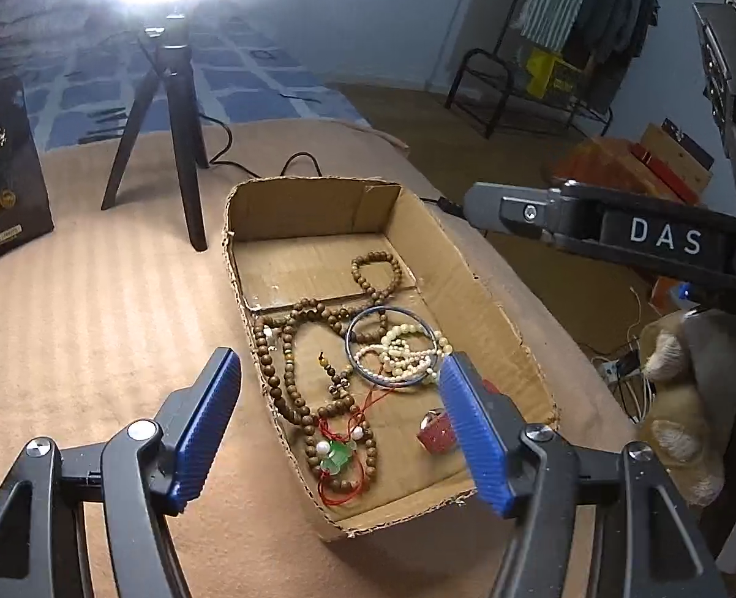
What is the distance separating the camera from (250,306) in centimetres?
27.3

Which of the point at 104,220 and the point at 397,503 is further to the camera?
the point at 104,220

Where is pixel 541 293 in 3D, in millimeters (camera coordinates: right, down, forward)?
(471, -6, 949)

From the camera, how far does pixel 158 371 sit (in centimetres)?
22.6

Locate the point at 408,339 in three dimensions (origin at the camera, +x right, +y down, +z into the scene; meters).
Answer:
(0.033, 0.033, 0.303)

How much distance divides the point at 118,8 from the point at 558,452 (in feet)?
3.600

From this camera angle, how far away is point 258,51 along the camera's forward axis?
0.771 meters

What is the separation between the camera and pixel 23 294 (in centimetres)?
21.3

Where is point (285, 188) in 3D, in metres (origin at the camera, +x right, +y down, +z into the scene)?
(-0.068, -0.092, 0.298)

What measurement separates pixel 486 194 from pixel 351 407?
0.528 feet

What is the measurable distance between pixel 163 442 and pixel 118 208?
12.90 inches

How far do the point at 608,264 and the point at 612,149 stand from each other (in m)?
0.529

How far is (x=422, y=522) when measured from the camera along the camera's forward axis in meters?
0.214

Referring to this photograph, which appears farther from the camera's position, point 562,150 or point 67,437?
point 562,150

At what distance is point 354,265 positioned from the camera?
32.8 centimetres

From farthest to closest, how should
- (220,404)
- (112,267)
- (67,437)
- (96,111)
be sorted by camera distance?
(96,111)
(112,267)
(67,437)
(220,404)

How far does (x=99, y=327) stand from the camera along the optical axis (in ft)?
0.745

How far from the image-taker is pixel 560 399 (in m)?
0.312

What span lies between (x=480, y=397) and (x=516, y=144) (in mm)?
1971

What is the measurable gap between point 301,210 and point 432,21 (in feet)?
6.146

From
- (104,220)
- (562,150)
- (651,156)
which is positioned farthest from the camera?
(562,150)

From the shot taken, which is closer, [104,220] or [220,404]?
[220,404]

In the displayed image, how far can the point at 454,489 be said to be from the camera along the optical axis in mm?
198
